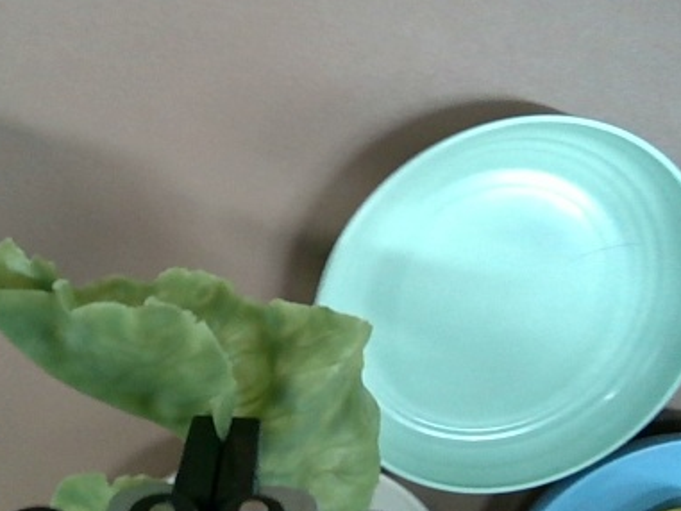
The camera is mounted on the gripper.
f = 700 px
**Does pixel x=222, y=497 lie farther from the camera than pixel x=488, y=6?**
No

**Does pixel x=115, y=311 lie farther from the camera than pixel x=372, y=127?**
No

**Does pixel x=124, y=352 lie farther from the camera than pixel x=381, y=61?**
No

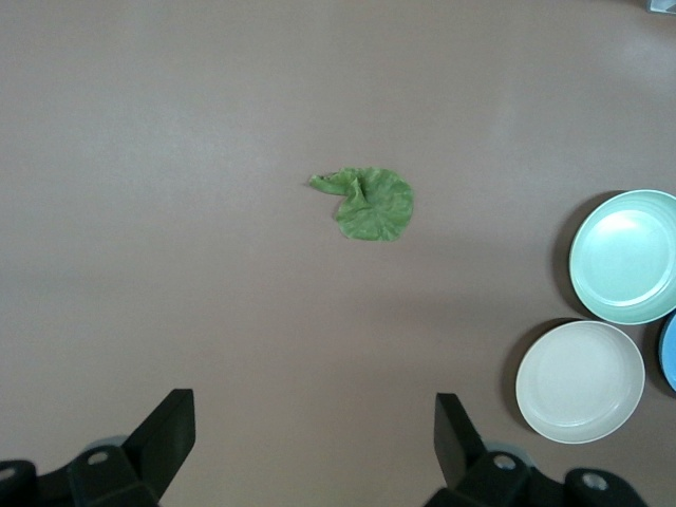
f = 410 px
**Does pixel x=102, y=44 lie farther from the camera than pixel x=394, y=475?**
No

